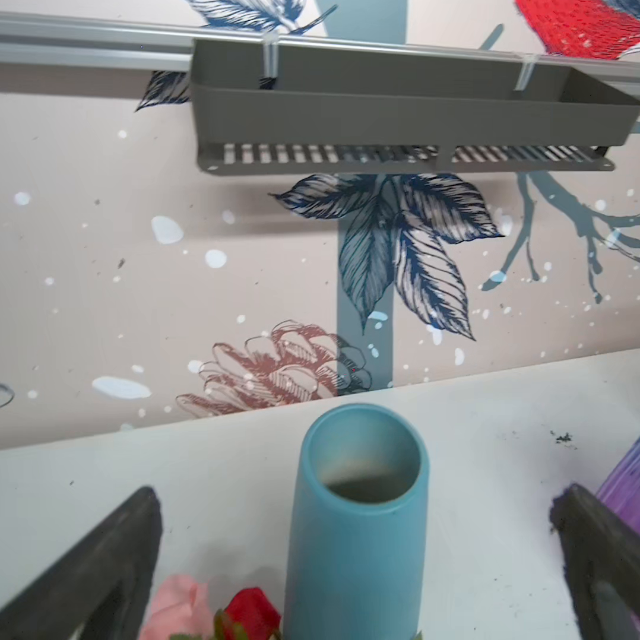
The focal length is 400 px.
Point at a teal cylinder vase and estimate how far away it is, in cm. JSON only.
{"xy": [357, 534], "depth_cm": 19.6}
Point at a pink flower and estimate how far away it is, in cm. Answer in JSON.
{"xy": [179, 606], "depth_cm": 27.3}
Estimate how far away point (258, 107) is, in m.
0.283
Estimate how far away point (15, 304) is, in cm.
44.1
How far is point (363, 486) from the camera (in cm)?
26.5
